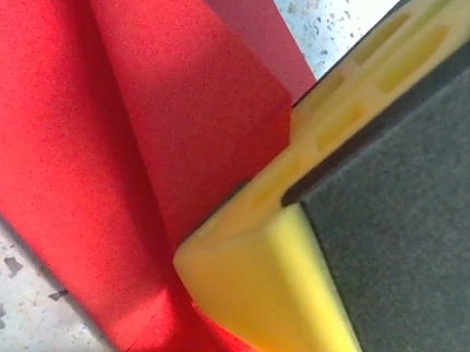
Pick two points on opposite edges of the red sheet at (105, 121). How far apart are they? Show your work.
Real span ≈ 4.7 cm
Edges: (1, 211), (223, 22)
Apparent span = sqrt((223 - 1)^2 + (211 - 22)^2) = 292 px
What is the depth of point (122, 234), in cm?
8.3
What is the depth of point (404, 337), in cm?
5.3
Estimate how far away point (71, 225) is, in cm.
7.8
